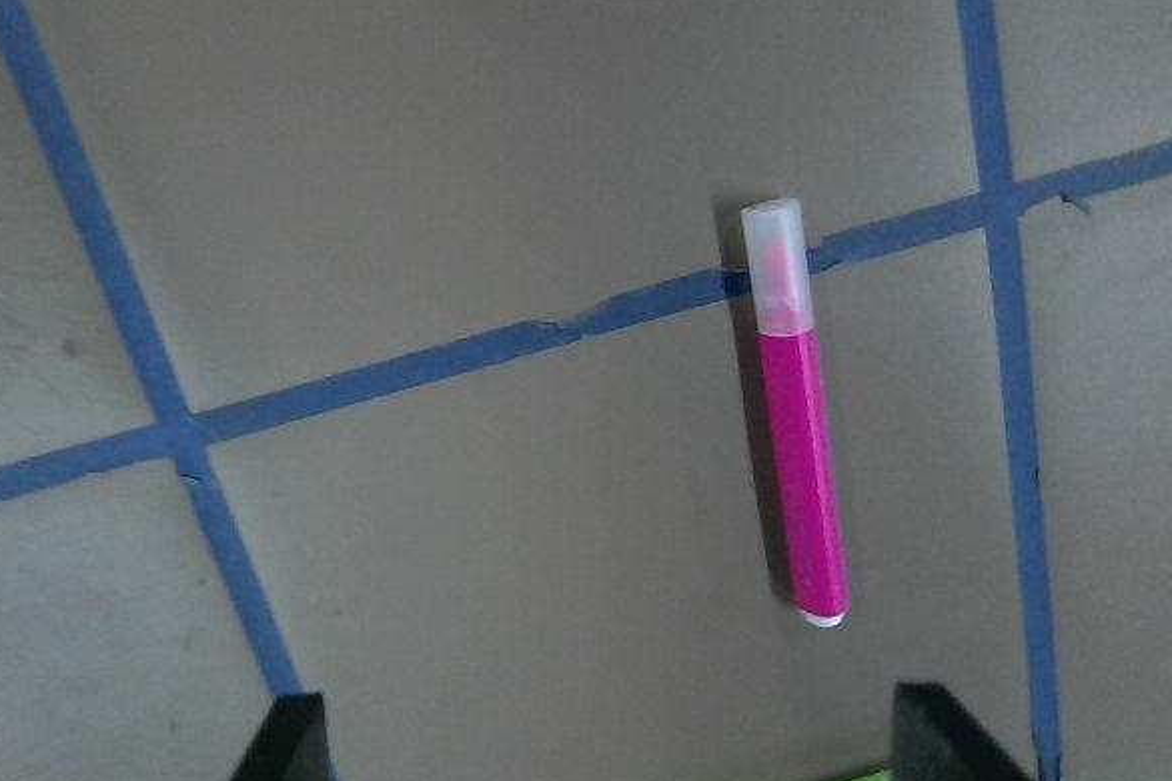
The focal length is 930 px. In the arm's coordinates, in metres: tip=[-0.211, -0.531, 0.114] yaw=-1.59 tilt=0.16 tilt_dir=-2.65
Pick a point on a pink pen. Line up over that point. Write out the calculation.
Pink pen: at (774, 225)
Going straight down, the gripper lands at: (542, 469)
Error right in the image ≈ 0.062 m
Error up in the image ≈ 0.071 m
Image right, in the arm's axes = (cos(yaw), sin(yaw)) = (cos(-1.59), sin(-1.59)) = (-0.019, -1.000)
Image up, in the arm's axes = (-sin(yaw), cos(yaw)) = (1.000, -0.019)
Move = error right * image right + error up * image up = 0.062 * (-0.019, -1.000) + 0.071 * (1.000, -0.019) = (0.070, -0.063) m
New position = tip + move = (-0.211, -0.531) + (0.070, -0.063) = (-0.141, -0.594) m
Length of the move = sqrt(0.070^2 + (-0.063)^2) = 0.094 m
Lined up before moving (within 0.02 m)? 0.094 >= 0.02, so no
